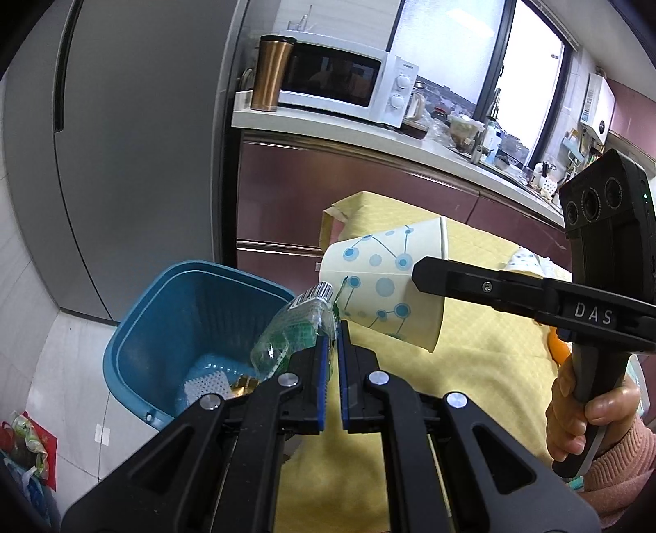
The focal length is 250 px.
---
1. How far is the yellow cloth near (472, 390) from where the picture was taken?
Around 17.7 centimetres.
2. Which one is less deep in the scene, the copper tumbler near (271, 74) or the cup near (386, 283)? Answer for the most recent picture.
The cup.
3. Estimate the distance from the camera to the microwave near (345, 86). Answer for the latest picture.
Around 62.3 centimetres.
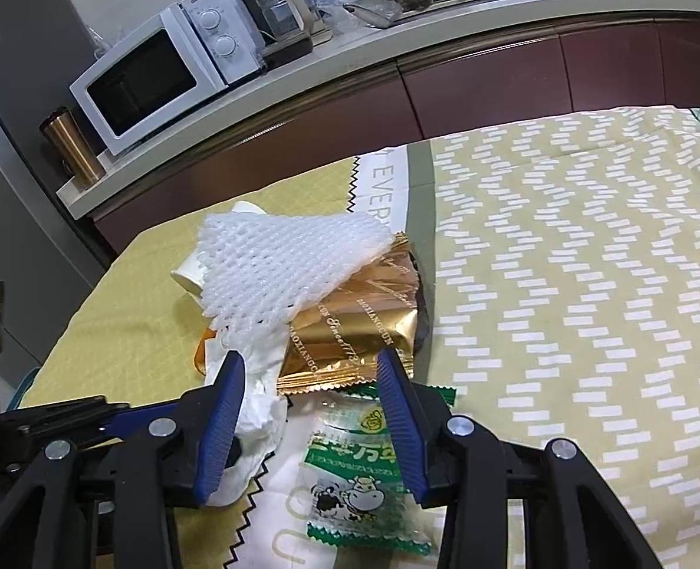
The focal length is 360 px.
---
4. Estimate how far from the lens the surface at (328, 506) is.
Around 11.3 centimetres.
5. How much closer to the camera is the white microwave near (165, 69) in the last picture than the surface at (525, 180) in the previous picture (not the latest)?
51.0 centimetres.
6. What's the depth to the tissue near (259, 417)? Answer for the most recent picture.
Around 15.5 centimetres.
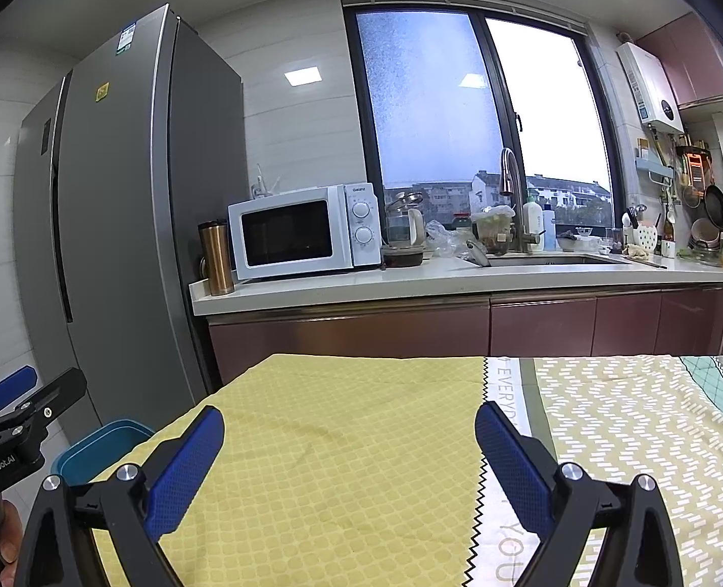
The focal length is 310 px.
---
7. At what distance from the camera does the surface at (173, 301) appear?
Around 66.6 centimetres.
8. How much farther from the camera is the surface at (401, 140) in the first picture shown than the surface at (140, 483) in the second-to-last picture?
55.9 centimetres.
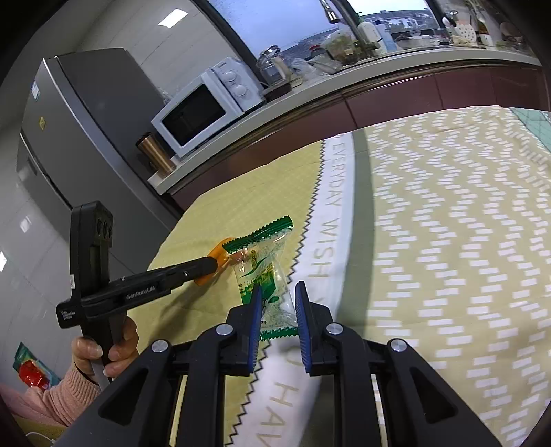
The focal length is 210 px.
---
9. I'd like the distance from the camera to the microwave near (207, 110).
Around 70.8 centimetres.
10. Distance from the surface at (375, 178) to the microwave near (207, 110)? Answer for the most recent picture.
Around 77.3 centimetres.
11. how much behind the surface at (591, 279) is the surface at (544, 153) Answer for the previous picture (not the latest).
Around 60.6 centimetres.
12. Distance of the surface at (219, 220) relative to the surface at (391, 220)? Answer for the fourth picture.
Around 26.6 centimetres.
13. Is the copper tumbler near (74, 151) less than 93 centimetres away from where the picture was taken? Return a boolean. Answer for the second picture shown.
True
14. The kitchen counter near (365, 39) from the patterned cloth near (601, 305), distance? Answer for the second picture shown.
Around 59.4 centimetres.
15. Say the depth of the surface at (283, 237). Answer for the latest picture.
Around 14.1 centimetres.
